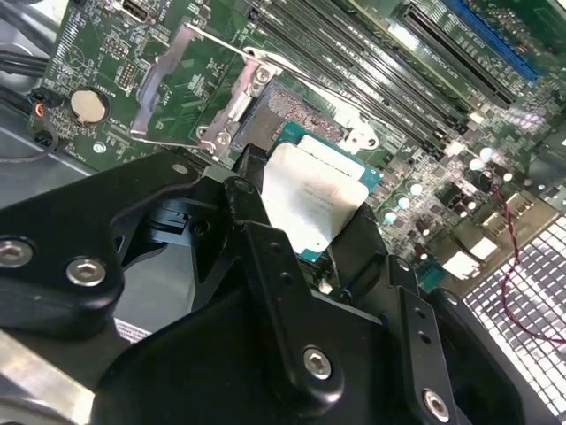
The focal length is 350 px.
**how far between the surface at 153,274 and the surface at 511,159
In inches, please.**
9.7 inches

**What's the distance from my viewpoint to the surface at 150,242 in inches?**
4.0 inches

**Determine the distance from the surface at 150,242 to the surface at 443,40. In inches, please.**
7.7 inches

